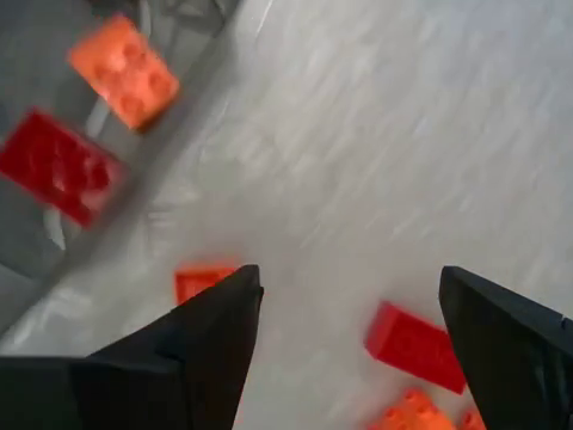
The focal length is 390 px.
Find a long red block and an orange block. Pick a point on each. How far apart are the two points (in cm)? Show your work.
Long red block: at (405, 342), depth ~ 22.4 cm
Orange block: at (114, 59), depth ~ 17.2 cm
Gap across the image ~ 20.4 cm
Depth gap = 22.4 - 17.2 = 5.2 cm
Total distance = sqrt(gap across the image**2 + depth gap**2) = sqrt(20.4**2 + 5.2**2) = 21.1 cm
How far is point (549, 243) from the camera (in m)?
0.275
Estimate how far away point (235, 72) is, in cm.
21.4
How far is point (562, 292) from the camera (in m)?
0.284
